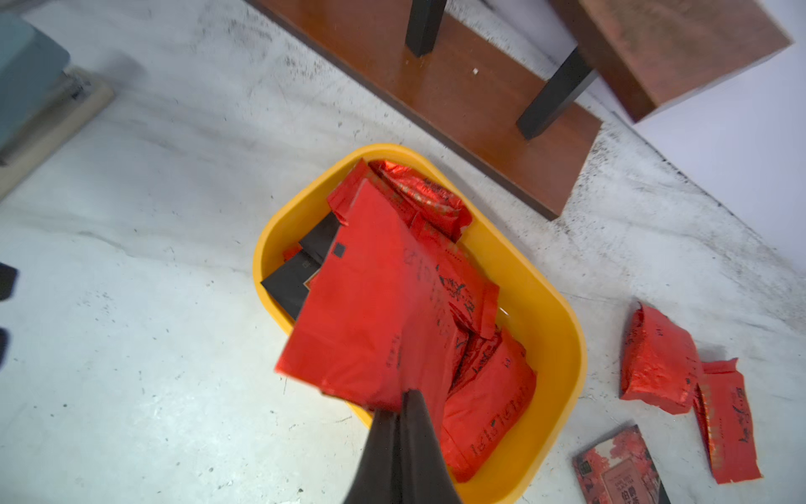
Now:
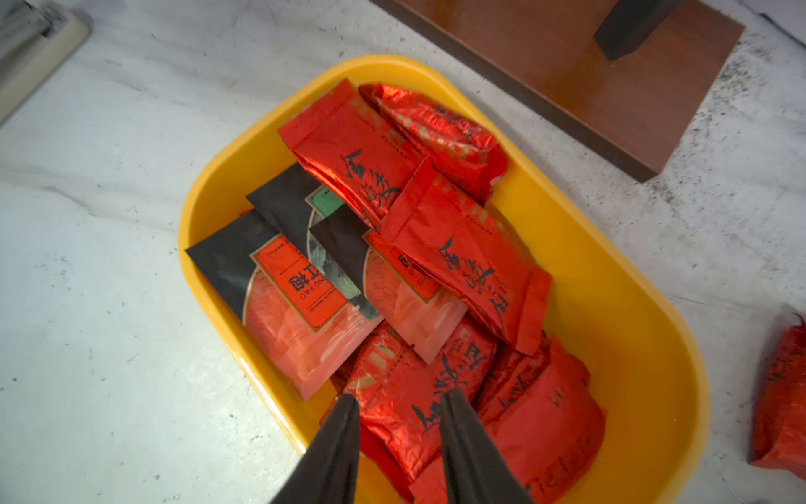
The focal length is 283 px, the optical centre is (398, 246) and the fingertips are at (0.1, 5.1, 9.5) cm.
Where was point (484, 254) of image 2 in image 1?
[458, 274]
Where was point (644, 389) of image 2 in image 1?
[556, 354]
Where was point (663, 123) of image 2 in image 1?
[560, 182]
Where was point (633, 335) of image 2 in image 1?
[549, 321]
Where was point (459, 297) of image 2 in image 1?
[445, 304]
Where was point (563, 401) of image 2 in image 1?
[511, 365]
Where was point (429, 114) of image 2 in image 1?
[420, 184]
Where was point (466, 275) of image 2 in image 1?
[448, 289]
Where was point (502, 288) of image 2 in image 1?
[470, 296]
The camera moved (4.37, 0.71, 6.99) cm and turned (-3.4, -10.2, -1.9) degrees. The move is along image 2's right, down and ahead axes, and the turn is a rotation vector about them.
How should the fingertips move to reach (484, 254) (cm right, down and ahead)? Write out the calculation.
In image 1: (458, 274)
Lens distortion: small
Corrected for the turn = (458, 274) rotated by (3.4, 10.2, 1.9) degrees = (512, 261)
Parallax in x = 512 − 484 = 28 px
Pixels from centre = 512 − 398 = 114 px
Depth = (focal length × move right − pixels from centre × move ahead) ÷ parallax = (283 × 4.37 − 114 × 6.99) ÷ 28 = (1236.71 − 796.86) ÷ 28 = 439.85 ÷ 28 = 15.7 cm
Right of the camera = (x − centre x) × depth ÷ focal length = (484 − 398) × 15.7 ÷ 283 = 4.8 cm
Down from the camera = (y − centre y) × depth ÷ focal length = (254 − 246) × 15.7 ÷ 283 = 0.4 cm
Offset = (right, down, depth) − fingertips = (4.8, 0.4, 15.7) − (0.1, 5.1, 9.5) = (4.7, -4.7, 6.2) cm
Between the fingers? no
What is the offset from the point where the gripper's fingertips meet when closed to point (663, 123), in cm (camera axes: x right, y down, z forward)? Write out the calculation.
In image 1: (560, 182)
Lens distortion: small
Corrected for the turn = (560, 182) rotated by (3.4, 10.2, 1.9) degrees = (642, 161)
Parallax in y = 161 − 123 = 38 px
Pixels from centre = 161 − 246 = -85 px
Depth = (focal length × move down − pixels from centre × move ahead) ÷ parallax = (283 × 0.71 − (-85) × 6.99) ÷ 38 = (200.93 − (-594.15)) ÷ 38 = 795.08 ÷ 38 = 20.9 cm
Right of the camera ≈ 19.6 cm
Down from the camera ≈ -8.5 cm
Offset = (right, down, depth) − fingertips = (19.6, -8.5, 20.9) − (0.1, 5.1, 9.5) = (19.5, -13.6, 11.4) cm
Between the fingers? no
